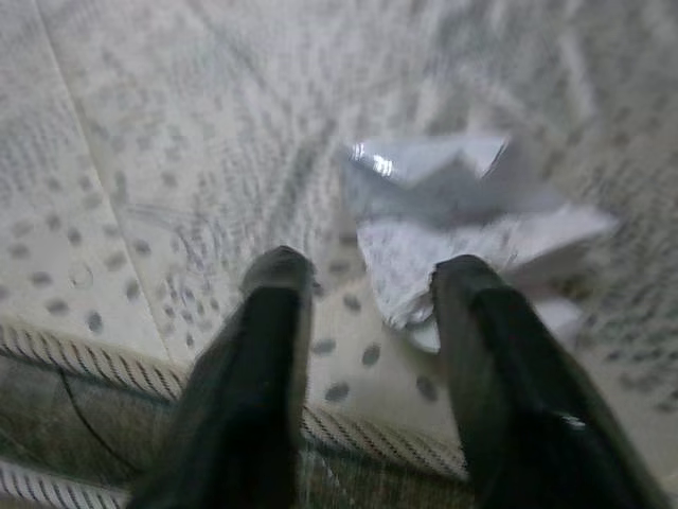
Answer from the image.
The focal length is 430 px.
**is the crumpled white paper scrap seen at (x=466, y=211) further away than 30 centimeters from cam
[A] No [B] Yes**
[A] No

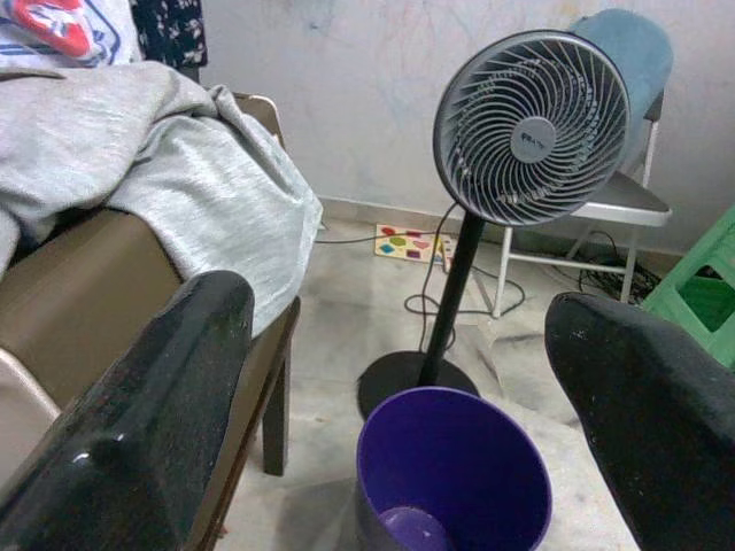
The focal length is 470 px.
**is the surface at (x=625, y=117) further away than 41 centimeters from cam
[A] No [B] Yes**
[B] Yes

